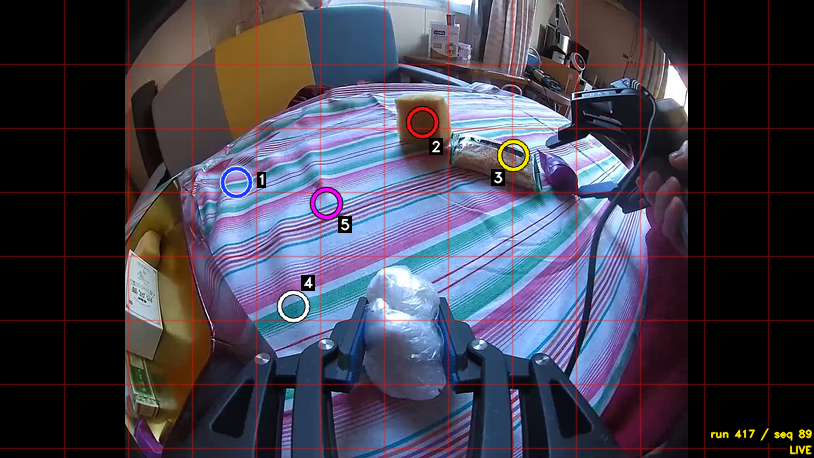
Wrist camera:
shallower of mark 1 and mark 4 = mark 4
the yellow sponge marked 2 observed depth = 21 cm
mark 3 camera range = 20 cm
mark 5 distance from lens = 18 cm
